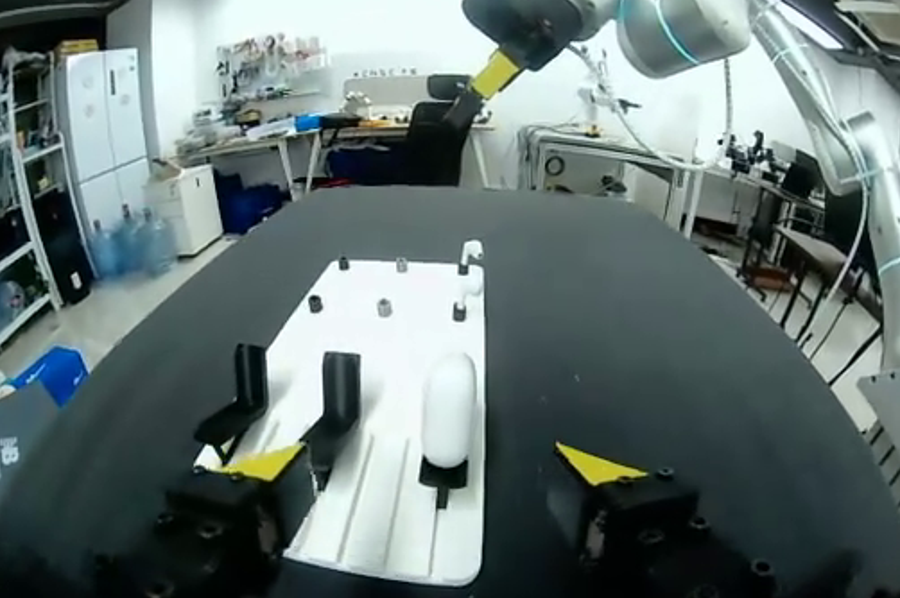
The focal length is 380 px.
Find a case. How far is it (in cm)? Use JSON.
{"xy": [449, 409], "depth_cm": 15.7}
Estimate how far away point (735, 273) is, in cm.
223.2
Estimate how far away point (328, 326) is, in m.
0.29
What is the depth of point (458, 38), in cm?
242.3
